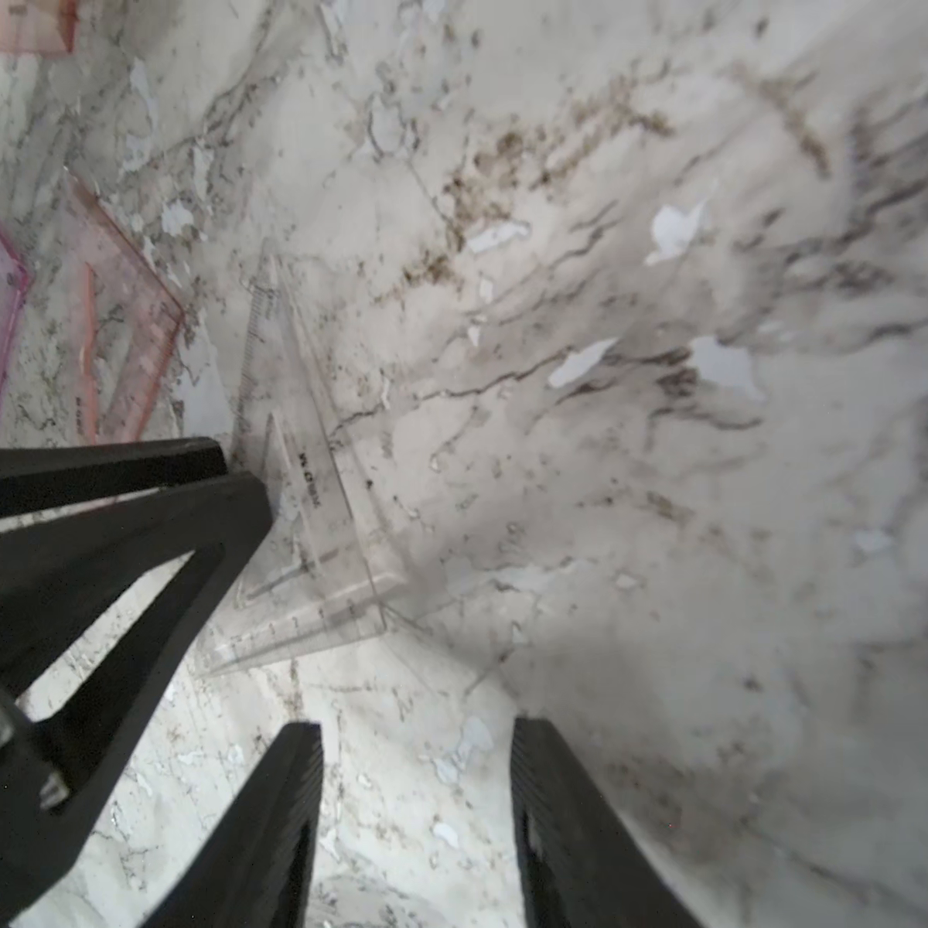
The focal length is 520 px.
**Question:** how much do we shift the wrist sideways to center the fingers on the ruler located at (303, 591)
(in inches)
**Answer:** 1.0 in left.

**Question:** How far ahead of your fingertips is the ruler located at (303, 591), counting only the way the gripper faces? (in inches)
**Answer:** About 1.6 in.

